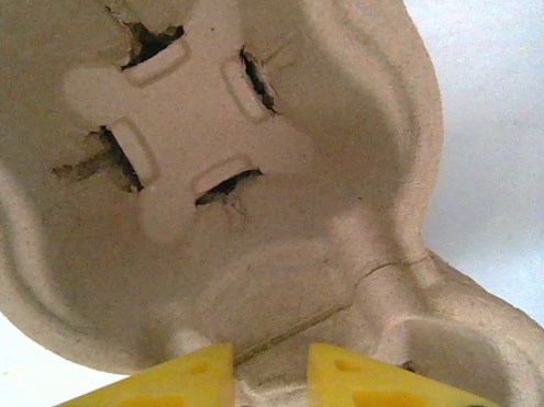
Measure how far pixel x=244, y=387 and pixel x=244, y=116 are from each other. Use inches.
Around 3.6 inches, point to point.
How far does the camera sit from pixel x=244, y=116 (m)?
Approximately 0.152 metres.
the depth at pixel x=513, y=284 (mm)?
About 196 millimetres.
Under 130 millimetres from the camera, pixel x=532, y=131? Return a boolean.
false
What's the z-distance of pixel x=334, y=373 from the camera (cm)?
Close to 7.6 centimetres.
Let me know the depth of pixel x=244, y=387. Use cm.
Its depth is about 9.2 centimetres.
